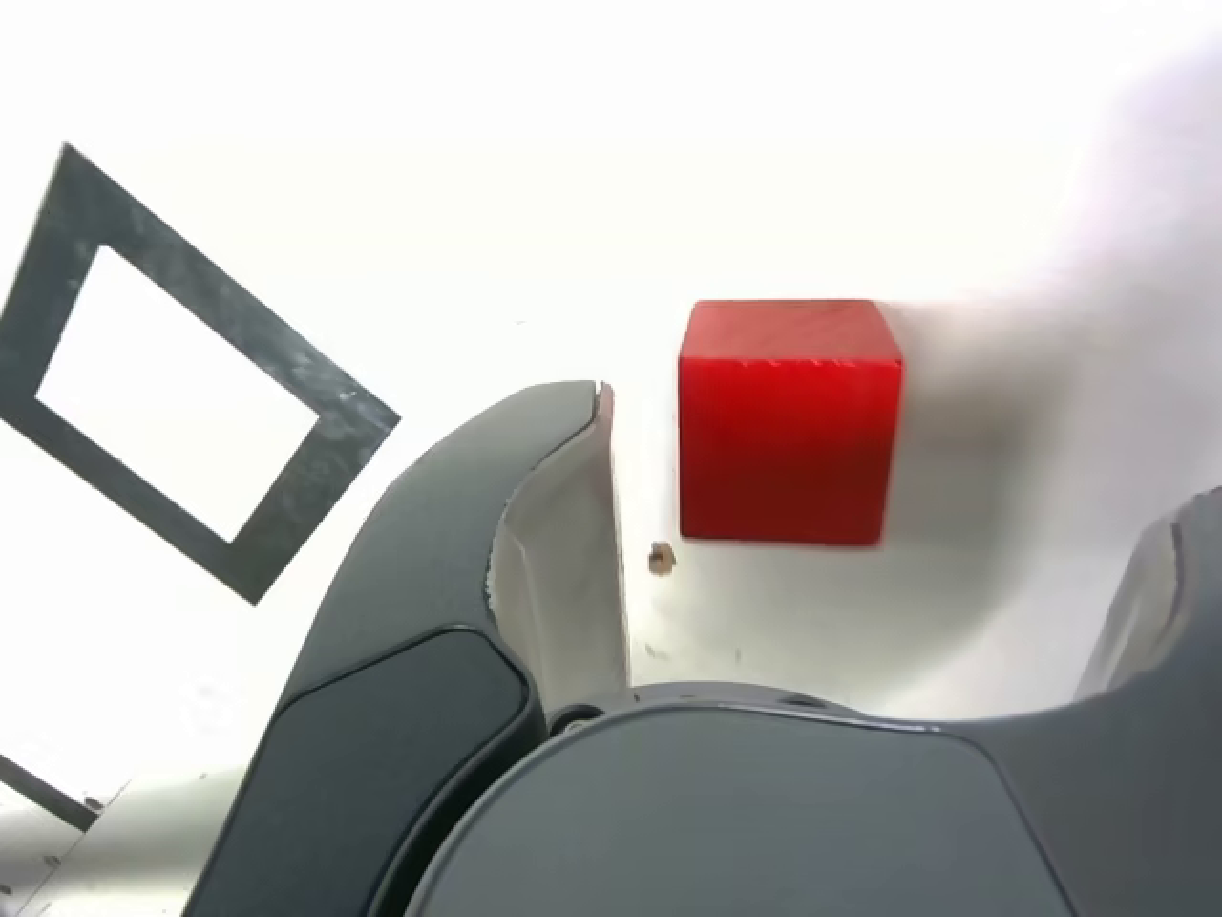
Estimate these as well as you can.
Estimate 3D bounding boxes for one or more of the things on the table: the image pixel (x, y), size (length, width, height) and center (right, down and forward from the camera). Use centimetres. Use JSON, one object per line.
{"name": "red cube", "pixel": [787, 409], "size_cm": [3.9, 3.8, 4.2], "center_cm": [3.6, -1.1, 15.7]}

